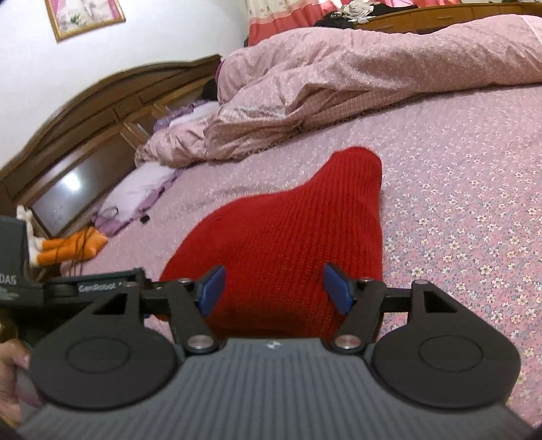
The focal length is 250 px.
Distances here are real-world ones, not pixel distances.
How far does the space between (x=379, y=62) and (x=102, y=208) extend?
3.618 ft

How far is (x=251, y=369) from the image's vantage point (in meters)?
0.047

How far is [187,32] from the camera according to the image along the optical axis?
168.1 cm

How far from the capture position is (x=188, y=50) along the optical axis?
1.709m

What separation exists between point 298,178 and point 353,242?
1.064 feet

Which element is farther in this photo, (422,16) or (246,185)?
(422,16)

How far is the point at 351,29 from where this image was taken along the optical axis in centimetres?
110.9

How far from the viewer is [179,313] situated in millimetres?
69

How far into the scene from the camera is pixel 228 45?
2.122 meters

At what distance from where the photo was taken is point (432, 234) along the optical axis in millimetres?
231

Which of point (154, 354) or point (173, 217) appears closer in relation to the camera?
point (154, 354)

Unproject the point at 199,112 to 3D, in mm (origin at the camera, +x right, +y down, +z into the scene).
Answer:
(-472, -594, 1450)

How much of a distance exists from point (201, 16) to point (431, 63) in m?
2.274

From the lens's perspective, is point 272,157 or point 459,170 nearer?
point 459,170

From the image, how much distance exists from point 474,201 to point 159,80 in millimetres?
1812

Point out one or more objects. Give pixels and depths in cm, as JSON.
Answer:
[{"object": "lilac pillow", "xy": [136, 196], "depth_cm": 82.2}, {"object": "orange soft toy", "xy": [68, 250], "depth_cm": 59.9}, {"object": "crumpled pink quilt", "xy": [339, 85], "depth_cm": 55.8}, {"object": "wooden headboard", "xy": [85, 112], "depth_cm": 101.9}]

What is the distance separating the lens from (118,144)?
1.146m

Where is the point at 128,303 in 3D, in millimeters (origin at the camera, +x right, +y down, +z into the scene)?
(-50, 33, 71)
